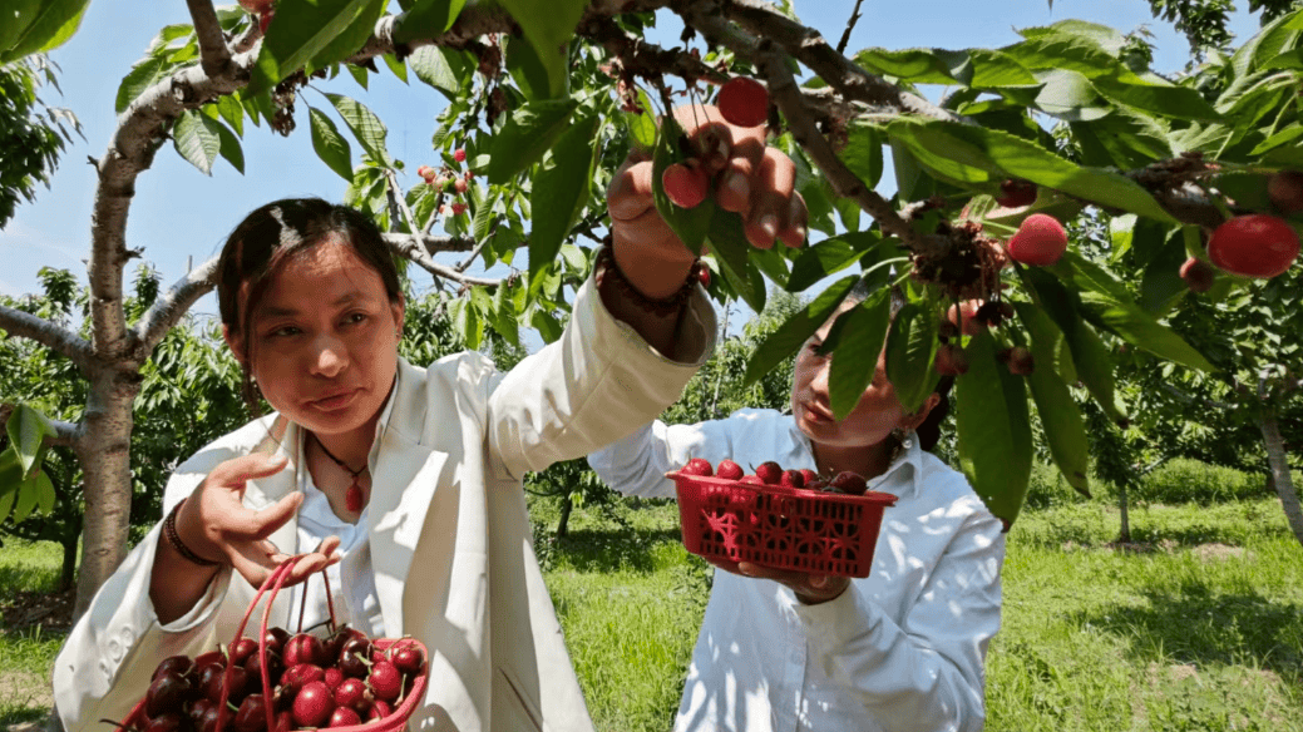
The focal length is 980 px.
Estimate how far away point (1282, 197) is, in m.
0.40
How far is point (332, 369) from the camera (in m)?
0.65
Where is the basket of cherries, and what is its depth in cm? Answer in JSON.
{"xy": [272, 716], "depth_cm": 56.0}
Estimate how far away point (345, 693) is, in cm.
58.6
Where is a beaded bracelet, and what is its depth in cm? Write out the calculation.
Pixel: (635, 293)
Edge pixels: (598, 260), (686, 302)
Size in the image = √((686 − 598)² + (302 − 260)²) = 98 px
Actual size ≈ 5.6 cm
Depth = focal length × actual size / size in the image = 980 × 5.6 / 98 = 56.0 cm
